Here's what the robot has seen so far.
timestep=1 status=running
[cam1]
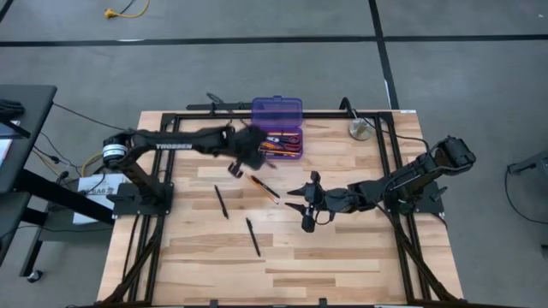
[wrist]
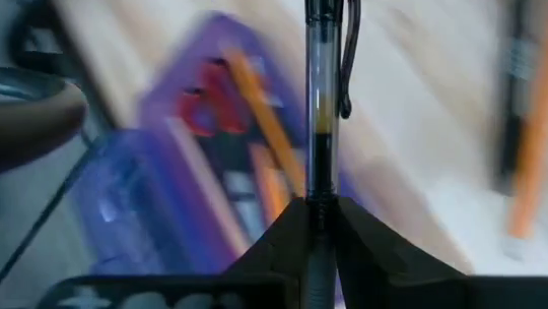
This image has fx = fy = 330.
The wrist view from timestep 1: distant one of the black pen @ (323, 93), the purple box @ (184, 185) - the purple box
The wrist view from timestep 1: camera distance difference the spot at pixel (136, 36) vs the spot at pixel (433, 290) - 11.5 in
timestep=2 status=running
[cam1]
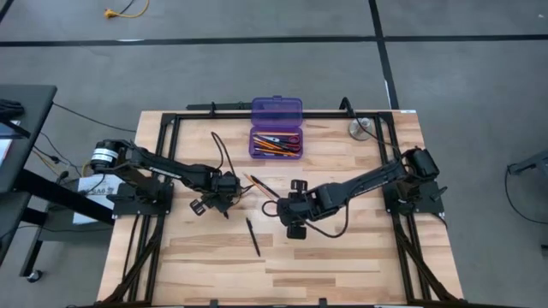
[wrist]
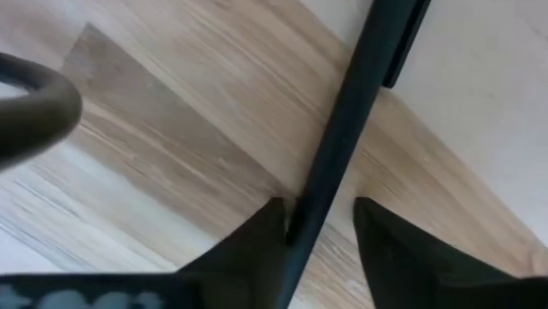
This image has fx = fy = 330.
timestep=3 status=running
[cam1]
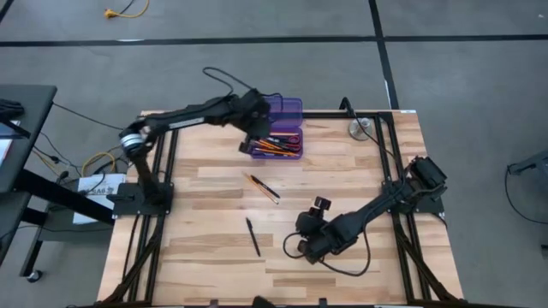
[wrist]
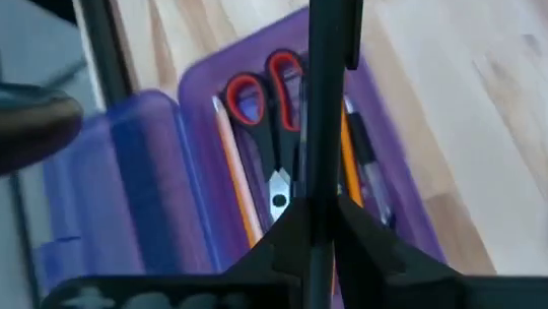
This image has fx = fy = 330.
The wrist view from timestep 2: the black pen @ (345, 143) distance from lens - 3.4 in
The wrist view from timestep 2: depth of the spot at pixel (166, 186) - 4.0 in
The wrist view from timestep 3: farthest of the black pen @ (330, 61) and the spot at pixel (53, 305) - the black pen @ (330, 61)
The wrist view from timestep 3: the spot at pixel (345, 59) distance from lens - 3.3 in
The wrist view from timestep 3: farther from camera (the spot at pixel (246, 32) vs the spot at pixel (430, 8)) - the spot at pixel (246, 32)
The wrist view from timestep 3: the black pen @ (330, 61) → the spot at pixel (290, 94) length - 7.0 in
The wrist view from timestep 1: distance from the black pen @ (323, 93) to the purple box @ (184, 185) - 8.9 in
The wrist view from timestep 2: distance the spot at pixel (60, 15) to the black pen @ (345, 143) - 3.2 in
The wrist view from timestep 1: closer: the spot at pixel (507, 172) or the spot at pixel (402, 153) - the spot at pixel (507, 172)
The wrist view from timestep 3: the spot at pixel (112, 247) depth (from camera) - 12.1 in
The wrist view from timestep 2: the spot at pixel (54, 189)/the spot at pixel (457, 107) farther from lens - the spot at pixel (54, 189)
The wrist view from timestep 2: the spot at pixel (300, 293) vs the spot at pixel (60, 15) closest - the spot at pixel (60, 15)
